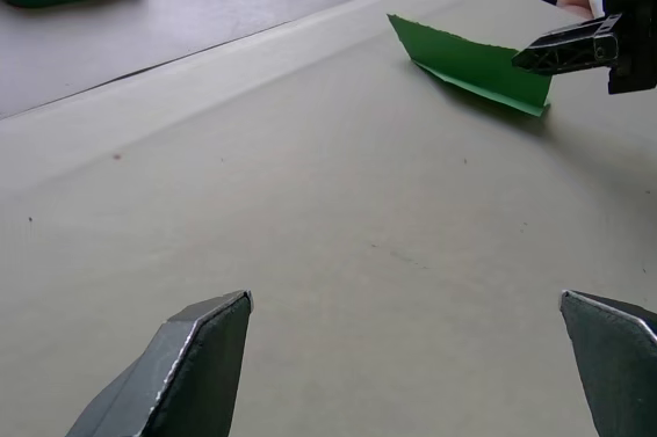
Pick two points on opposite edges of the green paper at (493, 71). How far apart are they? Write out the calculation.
Real size ≈ 12.7 cm
Edge pixels: (396, 35), (547, 91)
Size in pixels = sqrt((547 - 396)^2 + (91 - 35)^2) = 161 px
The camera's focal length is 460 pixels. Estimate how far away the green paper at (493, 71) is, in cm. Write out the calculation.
Depth = focal length * real size / size in pixels = 460 * 12.7 / 161 = 36.3 cm
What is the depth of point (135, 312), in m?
0.17
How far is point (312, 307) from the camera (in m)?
0.20
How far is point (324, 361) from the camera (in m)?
0.18
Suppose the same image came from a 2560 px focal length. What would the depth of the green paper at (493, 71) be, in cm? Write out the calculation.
Depth = focal length * real size / size in pixels = 2560 * 12.7 / 161 = 201.9 cm
